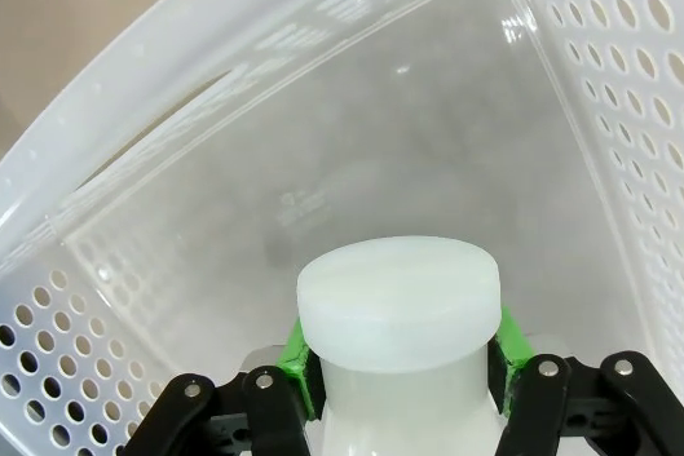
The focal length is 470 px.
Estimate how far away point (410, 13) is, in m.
0.128
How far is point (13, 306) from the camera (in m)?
0.119
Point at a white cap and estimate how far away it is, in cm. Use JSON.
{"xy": [389, 305], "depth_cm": 11.6}
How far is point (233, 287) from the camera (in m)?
0.161
